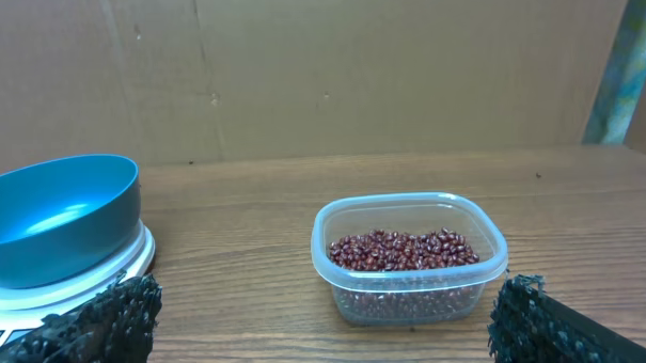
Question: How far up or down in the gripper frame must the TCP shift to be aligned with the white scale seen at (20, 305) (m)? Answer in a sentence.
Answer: Aligning the fingers with the white scale, as seen in the wrist camera, takes a vertical move of 0.157 meters down.

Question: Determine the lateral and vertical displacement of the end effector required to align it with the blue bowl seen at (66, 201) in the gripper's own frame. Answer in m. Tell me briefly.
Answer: Move the gripper 0.307 meters left and 0.127 meters down.

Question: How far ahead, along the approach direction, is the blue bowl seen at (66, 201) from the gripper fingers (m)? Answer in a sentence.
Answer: Along the gripper's pointing direction, the blue bowl lies ahead of the fingertips by 0.272 meters.

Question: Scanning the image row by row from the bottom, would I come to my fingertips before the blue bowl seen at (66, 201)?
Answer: Yes.

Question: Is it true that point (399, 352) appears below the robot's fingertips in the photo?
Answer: Yes.

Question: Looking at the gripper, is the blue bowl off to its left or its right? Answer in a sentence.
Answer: With the gripper as reference, the blue bowl sits to the left.

